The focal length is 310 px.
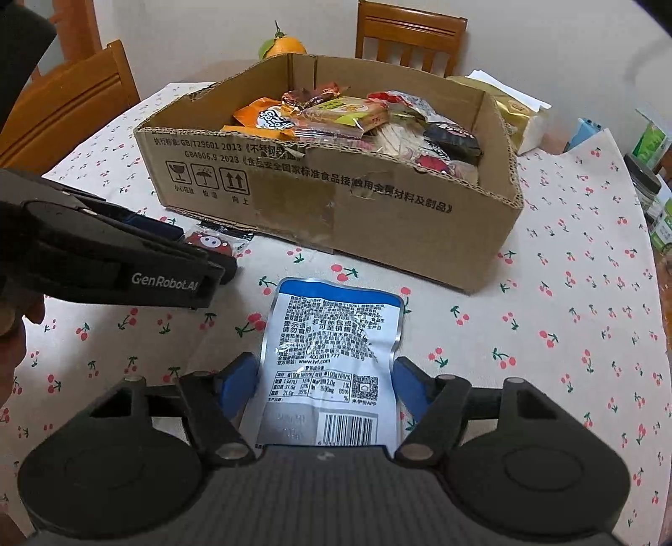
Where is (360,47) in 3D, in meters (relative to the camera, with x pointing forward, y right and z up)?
(0.880, 0.120, 0.870)

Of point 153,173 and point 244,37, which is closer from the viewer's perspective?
point 153,173

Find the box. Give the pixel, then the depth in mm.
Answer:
(336,201), 170 mm

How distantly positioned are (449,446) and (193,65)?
5.812 ft

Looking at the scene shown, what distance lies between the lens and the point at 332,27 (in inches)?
35.35

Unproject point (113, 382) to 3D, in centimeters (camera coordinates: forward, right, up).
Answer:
(14.9, -12.8, -5.7)

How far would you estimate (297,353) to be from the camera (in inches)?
5.72

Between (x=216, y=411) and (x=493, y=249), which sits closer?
(x=216, y=411)

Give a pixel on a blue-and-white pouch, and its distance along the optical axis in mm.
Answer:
[331, 336], 151 mm

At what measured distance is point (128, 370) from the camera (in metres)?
0.155

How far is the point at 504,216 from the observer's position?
0.136 metres

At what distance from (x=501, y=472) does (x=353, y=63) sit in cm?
39.6

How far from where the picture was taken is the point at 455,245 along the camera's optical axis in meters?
0.164

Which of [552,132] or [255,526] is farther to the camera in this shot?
[552,132]

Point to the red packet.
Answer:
[209,241]

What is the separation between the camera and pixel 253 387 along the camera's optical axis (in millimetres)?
128

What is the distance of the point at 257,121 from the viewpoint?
0.270 meters

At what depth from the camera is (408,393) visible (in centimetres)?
11.4

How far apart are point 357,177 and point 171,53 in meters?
1.741

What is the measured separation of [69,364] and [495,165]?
13.17 inches
